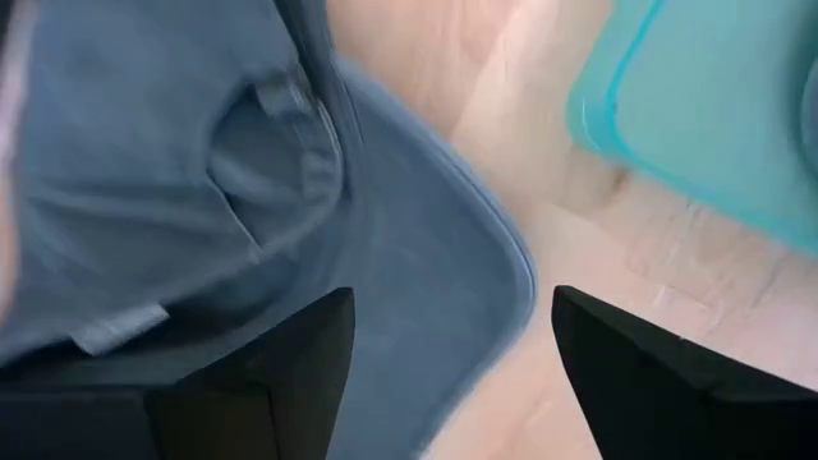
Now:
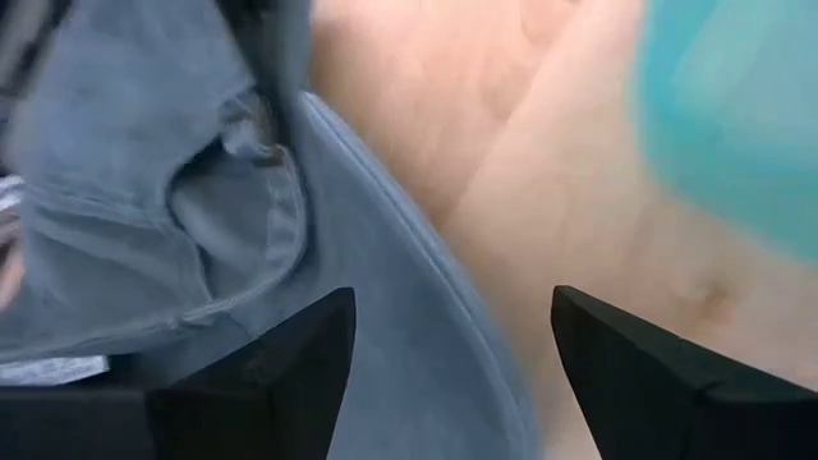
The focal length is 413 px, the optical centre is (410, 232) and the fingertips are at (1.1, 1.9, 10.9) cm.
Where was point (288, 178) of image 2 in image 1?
[328, 128]
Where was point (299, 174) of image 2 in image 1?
[333, 123]
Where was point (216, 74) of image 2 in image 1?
[252, 43]
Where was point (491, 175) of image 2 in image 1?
[478, 108]
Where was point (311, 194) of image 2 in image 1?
[341, 137]
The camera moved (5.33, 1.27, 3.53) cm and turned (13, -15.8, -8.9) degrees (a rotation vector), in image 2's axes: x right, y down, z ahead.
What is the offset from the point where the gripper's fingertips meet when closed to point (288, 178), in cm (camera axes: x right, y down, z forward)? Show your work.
Match in image 1: (328, 128)
Lens distortion: small
Corrected for the turn = (328, 128) rotated by (-13, 15.8, 8.9) degrees = (453, 223)
Shift in x = 453 - 288 = 165 px
Pixels from centre = 453 - 410 = 43 px
Depth = (focal length × move right - pixels from centre × move ahead) / shift = (413 × 5.33 - 43 × 3.53) / 165 = (2201.29 - 151.79) / 165 = 2049.5 / 165 = 12.4 cm
Right of the camera = (x - centre x) × depth / focal length = (288 - 410) × 12.4 / 413 = -3.7 cm
Down from the camera = (y - centre y) × depth / focal length = (178 - 232) × 12.4 / 413 = -1.6 cm
Offset = (right, down, depth) - fingertips = (-3.7, -1.6, 12.4) - (1.1, 1.9, 10.9) = (-4.8, -3.5, 1.5) cm
Would closing now pinch that exact spot? no
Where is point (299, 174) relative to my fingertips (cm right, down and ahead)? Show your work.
Match in image 1: (333, 123)
Lens distortion: small
Corrected for the turn = (333, 123) rotated by (-13, 15.8, 8.9) degrees = (458, 218)
Shift in x = 458 - 299 = 159 px
Pixels from centre = 458 - 410 = 48 px
Depth = (focal length × move right - pixels from centre × move ahead) / shift = (413 × 5.33 - 48 × 3.53) / 159 = (2201.29 - 169.44) / 159 = 2031.85 / 159 = 12.8 cm
Right of the camera = (x - centre x) × depth / focal length = (299 - 410) × 12.8 / 413 = -3.4 cm
Down from the camera = (y - centre y) × depth / focal length = (174 - 232) × 12.8 / 413 = -1.8 cm
Offset = (right, down, depth) - fingertips = (-3.4, -1.8, 12.8) - (1.1, 1.9, 10.9) = (-4.5, -3.7, 1.9) cm
Would closing now pinch that exact spot? no
